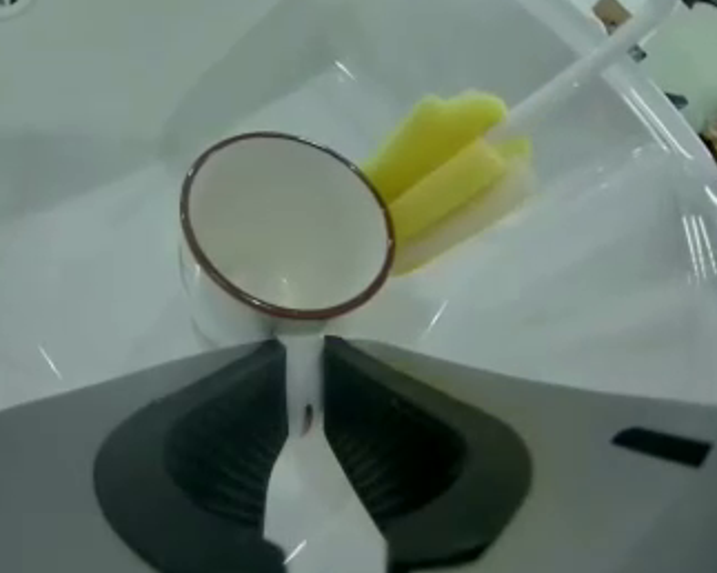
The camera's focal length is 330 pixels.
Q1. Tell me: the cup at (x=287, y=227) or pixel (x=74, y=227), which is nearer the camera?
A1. the cup at (x=287, y=227)

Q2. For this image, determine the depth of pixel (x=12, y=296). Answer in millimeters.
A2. It's roughly 113 mm from the lens.

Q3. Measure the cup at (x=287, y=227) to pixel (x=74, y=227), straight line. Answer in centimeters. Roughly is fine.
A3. 13 cm

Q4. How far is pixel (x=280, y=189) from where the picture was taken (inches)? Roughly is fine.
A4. Roughly 5 in.

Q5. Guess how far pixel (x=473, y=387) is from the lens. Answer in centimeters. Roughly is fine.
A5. That's 8 cm.

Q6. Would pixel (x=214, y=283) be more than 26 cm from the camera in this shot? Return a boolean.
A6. False

